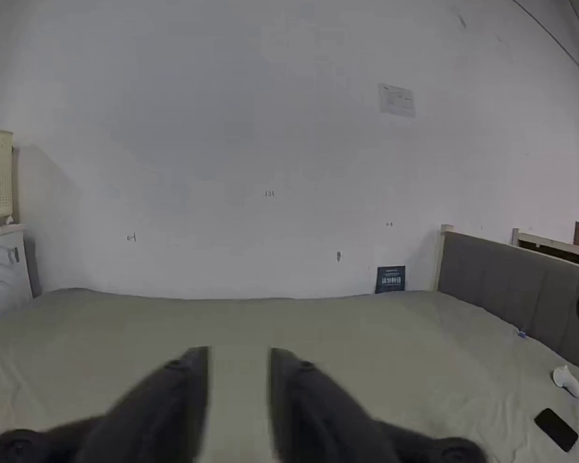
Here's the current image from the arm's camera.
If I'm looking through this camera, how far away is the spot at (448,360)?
I'd say 66.2 centimeters.

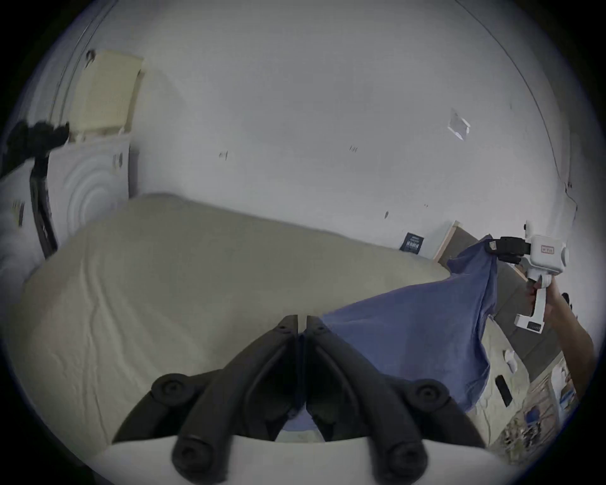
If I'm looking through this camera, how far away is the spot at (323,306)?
I'd say 47.7 centimeters.

